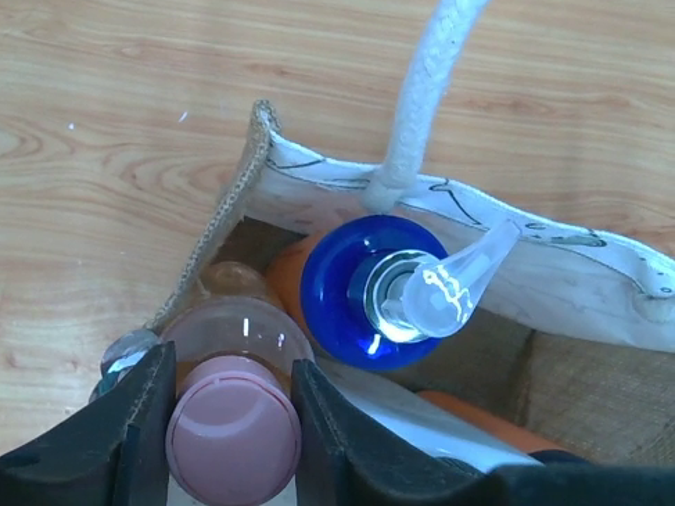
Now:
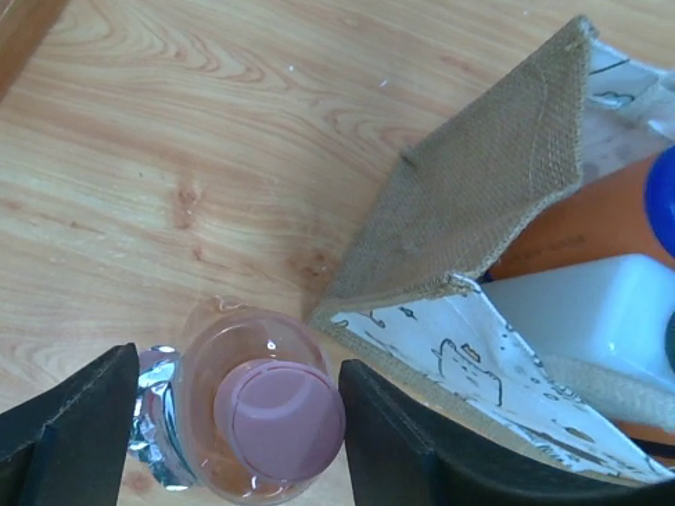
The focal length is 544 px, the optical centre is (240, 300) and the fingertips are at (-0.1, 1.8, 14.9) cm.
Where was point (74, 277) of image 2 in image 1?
out of view
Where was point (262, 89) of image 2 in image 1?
[43, 160]
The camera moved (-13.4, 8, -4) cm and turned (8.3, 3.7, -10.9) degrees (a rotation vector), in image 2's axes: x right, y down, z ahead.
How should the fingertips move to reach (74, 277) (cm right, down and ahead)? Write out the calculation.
Match in image 1: out of view, so can't triangulate
Depth by eye ≈ 32.5 cm
Right of the camera = (x - centre x) · depth / focal length = (74 - 240) · 32.5 / 544 = -9.9 cm
Down from the camera = (y - centre y) · depth / focal length = (277 - 300) · 32.5 / 544 = -1.4 cm
From the fingertips = (right, down, depth) - fingertips = (-9.9, -1.4, 32.5) - (-0.1, 1.8, 14.9) = (-9.8, -3.2, 17.6) cm
Would closing now pinch that exact spot? no
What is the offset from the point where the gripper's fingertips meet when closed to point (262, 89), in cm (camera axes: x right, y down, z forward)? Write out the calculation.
Match in image 1: (43, 160)
Lens distortion: small
With the camera's turn undone = (43, 160) rotated by (-8.3, -3.7, 10.9) degrees = (32, 201)
Parallax in x = 32 - 262 = -230 px
Pixels from centre = 32 - 240 = -208 px
Depth = (focal length · move right - pixels from centre · move ahead) / parallax = (544 · (-13.4) - (-208) · (-4)) / (-230) = (-7289.6 - 832) / (-230) = -8121.6 / (-230) = 35.3 cm
Right of the camera = (x - centre x) · depth / focal length = (262 - 240) · 35.3 / 544 = 1.4 cm
Down from the camera = (y - centre y) · depth / focal length = (89 - 300) · 35.3 / 544 = -13.7 cm
From the fingertips = (right, down, depth) - fingertips = (1.4, -13.7, 35.3) - (-0.1, 1.8, 14.9) = (1.5, -15.5, 20.4) cm
Would closing now pinch that exact spot? no
